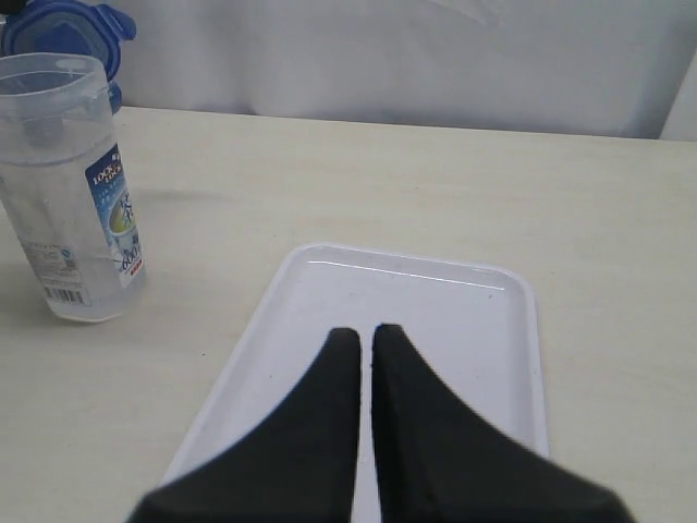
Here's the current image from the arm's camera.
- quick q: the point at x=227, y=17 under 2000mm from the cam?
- Yes.
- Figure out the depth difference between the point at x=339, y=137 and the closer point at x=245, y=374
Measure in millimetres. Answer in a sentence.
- Seen from the camera, the point at x=339, y=137 lies further off than the point at x=245, y=374 by about 325mm.
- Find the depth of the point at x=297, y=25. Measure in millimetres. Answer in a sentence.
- The camera sees the point at x=297, y=25 at a depth of 684mm.
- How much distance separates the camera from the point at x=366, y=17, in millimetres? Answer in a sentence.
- In camera coordinates, the point at x=366, y=17 has a depth of 674mm.
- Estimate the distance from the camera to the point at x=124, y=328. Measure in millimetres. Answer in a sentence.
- The point at x=124, y=328 sits 398mm from the camera.
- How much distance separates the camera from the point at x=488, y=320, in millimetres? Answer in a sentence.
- The range from the camera to the point at x=488, y=320 is 412mm.
